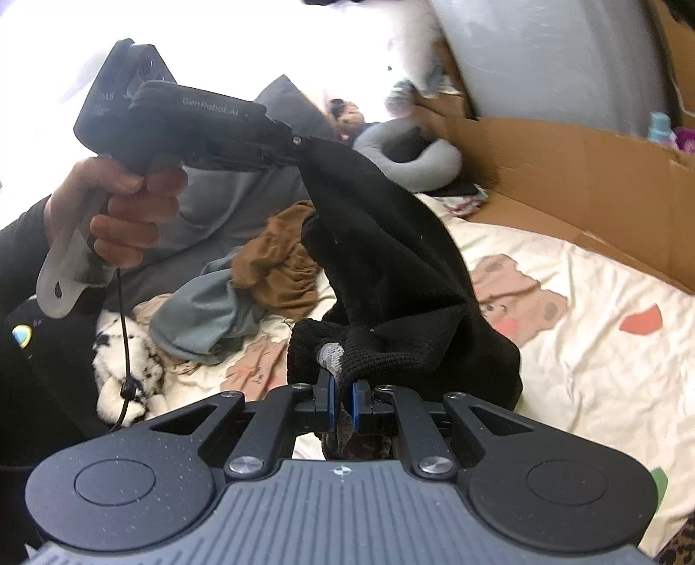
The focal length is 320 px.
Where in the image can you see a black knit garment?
(391, 260)

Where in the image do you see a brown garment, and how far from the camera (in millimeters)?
(282, 256), 739 millimeters

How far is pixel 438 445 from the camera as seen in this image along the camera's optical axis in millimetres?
64

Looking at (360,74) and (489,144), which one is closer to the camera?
(489,144)

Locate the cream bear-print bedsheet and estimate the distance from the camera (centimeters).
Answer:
(586,347), 35.1 centimeters

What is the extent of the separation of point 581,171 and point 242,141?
615 millimetres

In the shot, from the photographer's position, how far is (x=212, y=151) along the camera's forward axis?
6.46 inches

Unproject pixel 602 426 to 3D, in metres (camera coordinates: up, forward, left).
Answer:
(-0.155, 0.267, -0.305)

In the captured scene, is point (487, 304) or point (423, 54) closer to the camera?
point (487, 304)

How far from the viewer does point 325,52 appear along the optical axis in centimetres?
79.5

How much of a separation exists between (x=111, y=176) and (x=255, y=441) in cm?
18.7

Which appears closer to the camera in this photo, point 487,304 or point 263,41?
point 487,304

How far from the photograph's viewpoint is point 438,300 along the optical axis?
157mm

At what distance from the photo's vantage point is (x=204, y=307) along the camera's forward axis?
2.331ft

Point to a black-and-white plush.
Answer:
[141, 356]

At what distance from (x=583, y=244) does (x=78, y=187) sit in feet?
2.45

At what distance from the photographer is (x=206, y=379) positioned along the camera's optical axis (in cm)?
67.3

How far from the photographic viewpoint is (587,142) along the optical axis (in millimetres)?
408

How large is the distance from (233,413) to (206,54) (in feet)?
3.58

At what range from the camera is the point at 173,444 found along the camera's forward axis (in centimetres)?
6.0

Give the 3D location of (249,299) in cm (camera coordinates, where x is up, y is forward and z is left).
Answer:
(-0.8, 73.9, 22.5)
